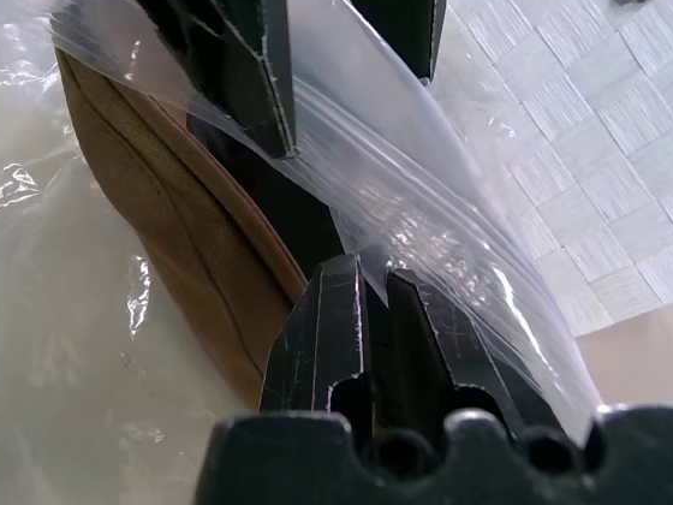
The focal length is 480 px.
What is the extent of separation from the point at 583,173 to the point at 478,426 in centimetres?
27.2

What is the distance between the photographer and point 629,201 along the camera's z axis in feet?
0.91

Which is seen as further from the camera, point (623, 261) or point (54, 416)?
point (623, 261)

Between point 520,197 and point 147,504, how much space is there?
271 millimetres

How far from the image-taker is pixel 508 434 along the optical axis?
0.213 ft

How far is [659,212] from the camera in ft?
0.89

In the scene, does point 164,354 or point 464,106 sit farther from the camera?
point 464,106

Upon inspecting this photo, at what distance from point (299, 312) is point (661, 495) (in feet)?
0.17

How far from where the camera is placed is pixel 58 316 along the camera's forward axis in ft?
0.48

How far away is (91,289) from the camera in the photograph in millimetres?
151

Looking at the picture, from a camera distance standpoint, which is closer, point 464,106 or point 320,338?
point 320,338

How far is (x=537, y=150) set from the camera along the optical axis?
295 mm

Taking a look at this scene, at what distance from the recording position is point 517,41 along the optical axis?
0.914 feet

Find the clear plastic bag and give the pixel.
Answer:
(447,207)

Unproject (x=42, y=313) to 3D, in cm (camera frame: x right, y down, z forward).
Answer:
(-8.9, 1.8, 14.4)

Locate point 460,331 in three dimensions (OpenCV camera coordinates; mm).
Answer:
(20, 13, 75)

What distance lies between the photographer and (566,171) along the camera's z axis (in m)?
0.29
